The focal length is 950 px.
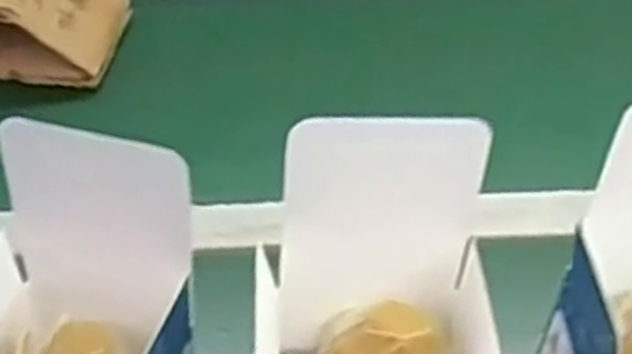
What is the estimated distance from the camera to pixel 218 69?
81.7 centimetres

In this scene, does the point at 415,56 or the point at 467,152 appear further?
the point at 415,56

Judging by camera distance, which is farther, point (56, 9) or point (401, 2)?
point (401, 2)

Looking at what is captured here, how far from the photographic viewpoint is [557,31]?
2.866 feet

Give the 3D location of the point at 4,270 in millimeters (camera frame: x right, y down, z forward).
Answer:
(-137, 41, 403)

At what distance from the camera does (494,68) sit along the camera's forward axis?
2.895 ft

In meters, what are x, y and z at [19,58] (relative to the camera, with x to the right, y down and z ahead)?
(-0.220, -0.088, 0.690)

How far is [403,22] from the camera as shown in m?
0.85

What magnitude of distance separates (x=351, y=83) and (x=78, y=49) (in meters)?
0.28

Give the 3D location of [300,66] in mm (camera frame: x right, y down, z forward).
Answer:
(-15, -98, 853)

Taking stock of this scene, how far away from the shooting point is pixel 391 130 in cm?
37.6

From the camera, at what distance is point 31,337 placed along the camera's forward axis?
408 millimetres

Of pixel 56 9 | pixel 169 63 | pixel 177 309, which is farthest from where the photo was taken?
pixel 169 63

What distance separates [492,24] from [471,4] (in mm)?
28

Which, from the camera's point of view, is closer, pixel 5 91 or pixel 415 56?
pixel 5 91

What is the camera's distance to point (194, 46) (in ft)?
2.61

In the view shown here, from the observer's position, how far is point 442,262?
0.41 meters

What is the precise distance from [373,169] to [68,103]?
443 millimetres

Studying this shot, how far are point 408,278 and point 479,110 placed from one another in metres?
0.50

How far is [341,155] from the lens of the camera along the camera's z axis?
1.250 feet

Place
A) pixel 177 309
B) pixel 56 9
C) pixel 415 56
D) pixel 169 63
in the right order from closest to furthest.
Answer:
1. pixel 177 309
2. pixel 56 9
3. pixel 169 63
4. pixel 415 56

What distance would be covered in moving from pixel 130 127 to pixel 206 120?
71 mm
